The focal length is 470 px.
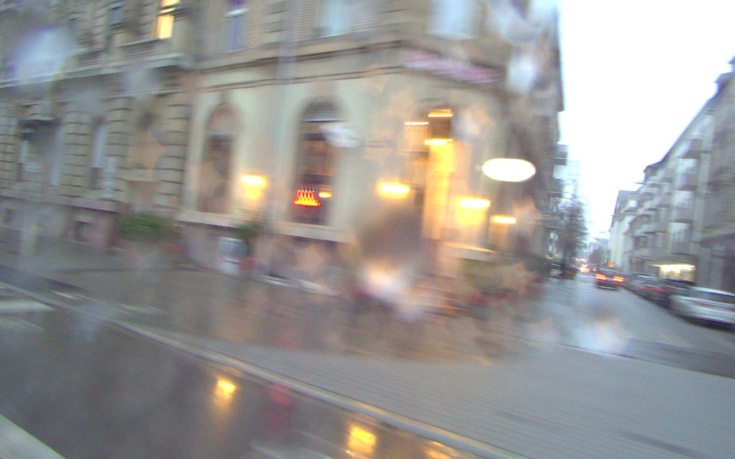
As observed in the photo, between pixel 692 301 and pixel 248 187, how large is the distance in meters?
17.6

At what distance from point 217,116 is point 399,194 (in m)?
7.40

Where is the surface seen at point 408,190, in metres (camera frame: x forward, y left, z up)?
(13.69, -1.19, 1.10)

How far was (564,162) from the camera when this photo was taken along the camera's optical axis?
9.53 metres

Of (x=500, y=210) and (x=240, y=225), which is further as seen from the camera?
(x=500, y=210)

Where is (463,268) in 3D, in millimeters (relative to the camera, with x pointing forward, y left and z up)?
(11734, -2419, -942)

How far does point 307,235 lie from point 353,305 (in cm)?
342

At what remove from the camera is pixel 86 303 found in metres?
7.89

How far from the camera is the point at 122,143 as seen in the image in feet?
59.6

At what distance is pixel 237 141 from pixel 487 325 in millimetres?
9192

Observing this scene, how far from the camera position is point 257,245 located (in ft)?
44.4

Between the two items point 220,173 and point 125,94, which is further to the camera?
point 125,94

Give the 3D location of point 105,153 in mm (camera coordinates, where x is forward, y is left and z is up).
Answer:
(18869, 10110, 2817)

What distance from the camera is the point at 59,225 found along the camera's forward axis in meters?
20.0

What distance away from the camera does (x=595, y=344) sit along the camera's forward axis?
10.5 metres

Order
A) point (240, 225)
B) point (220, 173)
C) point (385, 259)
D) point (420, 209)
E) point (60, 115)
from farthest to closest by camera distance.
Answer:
point (60, 115)
point (220, 173)
point (420, 209)
point (240, 225)
point (385, 259)

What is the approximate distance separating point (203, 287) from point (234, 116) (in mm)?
6279

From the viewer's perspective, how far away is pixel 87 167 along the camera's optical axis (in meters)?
19.9

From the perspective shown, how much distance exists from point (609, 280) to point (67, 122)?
125ft

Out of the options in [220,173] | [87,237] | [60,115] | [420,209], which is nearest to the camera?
[420,209]

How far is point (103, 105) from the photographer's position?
19.3 meters

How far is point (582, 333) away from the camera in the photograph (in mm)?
12250

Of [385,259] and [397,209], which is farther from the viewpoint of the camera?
[397,209]
